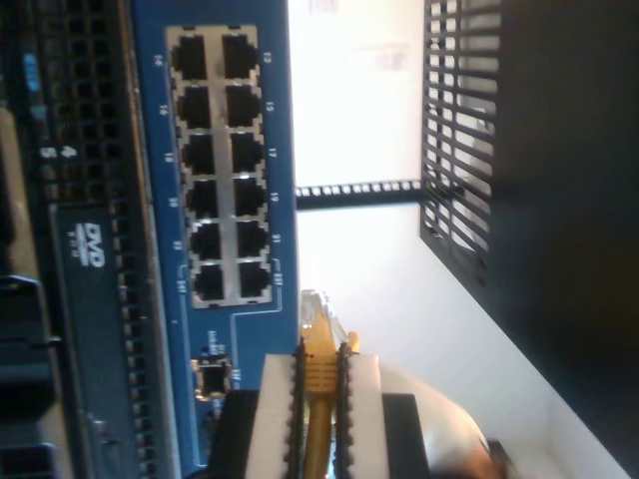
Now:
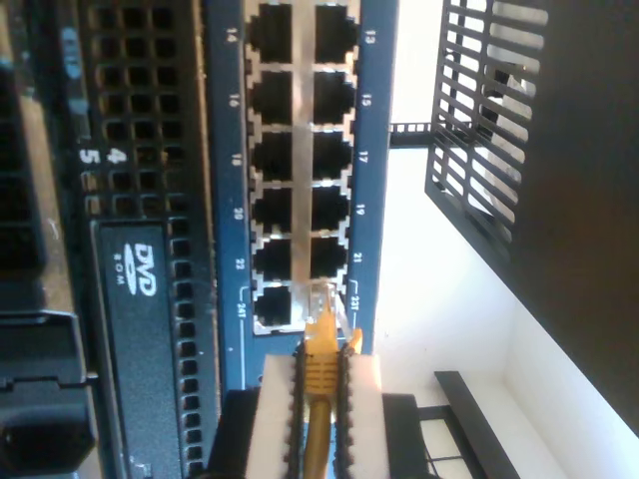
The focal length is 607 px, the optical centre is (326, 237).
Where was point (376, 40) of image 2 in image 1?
[272, 59]
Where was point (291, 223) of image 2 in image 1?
[217, 209]
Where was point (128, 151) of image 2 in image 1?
[77, 147]
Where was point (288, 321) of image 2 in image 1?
[222, 296]
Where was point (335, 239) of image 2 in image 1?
[256, 222]
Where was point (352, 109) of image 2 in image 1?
[259, 114]
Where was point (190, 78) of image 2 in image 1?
[122, 90]
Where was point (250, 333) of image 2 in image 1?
[191, 307]
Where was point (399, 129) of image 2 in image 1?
[403, 185]
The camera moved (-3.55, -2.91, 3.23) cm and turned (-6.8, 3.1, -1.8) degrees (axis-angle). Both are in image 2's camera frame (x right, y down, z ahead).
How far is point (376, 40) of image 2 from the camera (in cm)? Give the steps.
In image 1: (272, 59)
Lens distortion: small
With the camera's turn undone = (272, 59) rotated by (6.8, -3.1, 1.8) degrees = (243, -26)
Disparity in x = 243 - 376 = -133 px
Pixels from centre = 243 - 326 = -83 px
Depth = (focal length * move right - pixels from centre * move ahead) / disparity = (607 * (-3.55) - (-83) * 3.23) / (-133) = (-2154.85 - (-268.09)) / (-133) = -1886.76 / (-133) = 14.2 cm
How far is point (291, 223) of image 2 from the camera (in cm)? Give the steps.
In image 1: (217, 209)
Lens distortion: small
With the camera's turn undone = (217, 209) rotated by (6.8, -3.1, 1.8) degrees = (183, 131)
Disparity in x = 183 - 291 = -108 px
Pixels from centre = 183 - 326 = -143 px
Depth = (focal length * move right - pixels from centre * move ahead) / disparity = (607 * (-3.55) - (-143) * 3.23) / (-108) = (-2154.85 - (-461.89)) / (-108) = -1692.96 / (-108) = 15.7 cm
